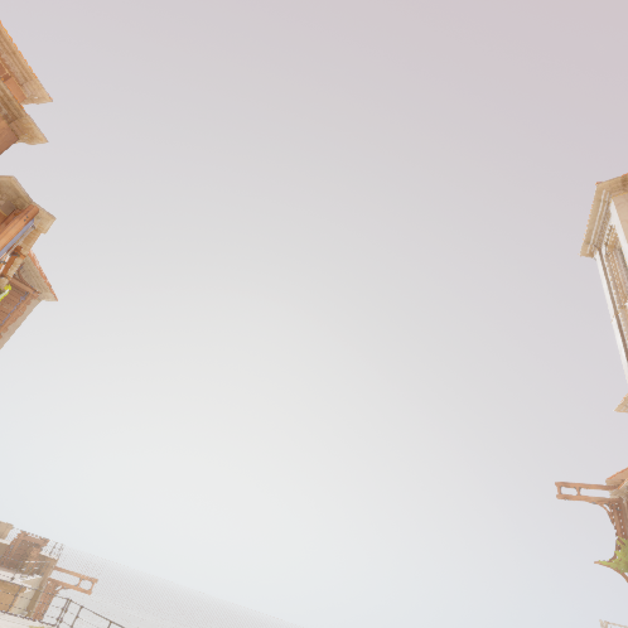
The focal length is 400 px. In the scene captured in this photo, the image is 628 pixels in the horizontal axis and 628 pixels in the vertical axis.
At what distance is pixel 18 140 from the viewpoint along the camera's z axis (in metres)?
13.0

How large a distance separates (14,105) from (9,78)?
4.64 meters

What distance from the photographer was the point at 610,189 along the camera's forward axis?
17456mm

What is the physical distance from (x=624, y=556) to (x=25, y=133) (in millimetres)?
33687

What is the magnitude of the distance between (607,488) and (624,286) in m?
14.9

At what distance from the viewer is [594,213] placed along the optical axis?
18.5 m

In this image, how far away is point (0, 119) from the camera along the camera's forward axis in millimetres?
11742

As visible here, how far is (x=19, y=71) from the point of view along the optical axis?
49.8 ft

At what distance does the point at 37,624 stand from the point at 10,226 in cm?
1687

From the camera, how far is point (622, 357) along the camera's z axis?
16.1 m

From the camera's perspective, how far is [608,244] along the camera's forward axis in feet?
60.5

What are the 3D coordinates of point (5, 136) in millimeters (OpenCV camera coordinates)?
(-9622, -5491, 11906)

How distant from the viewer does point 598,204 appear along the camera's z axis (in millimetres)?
18156

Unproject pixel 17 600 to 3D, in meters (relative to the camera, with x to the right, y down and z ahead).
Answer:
(-14.76, 14.16, 18.85)

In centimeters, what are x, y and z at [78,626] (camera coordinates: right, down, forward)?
(-4088, 5376, 6648)

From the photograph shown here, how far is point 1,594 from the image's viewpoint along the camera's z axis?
1848cm

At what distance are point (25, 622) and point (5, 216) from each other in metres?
16.5

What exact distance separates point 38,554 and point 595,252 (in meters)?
38.7
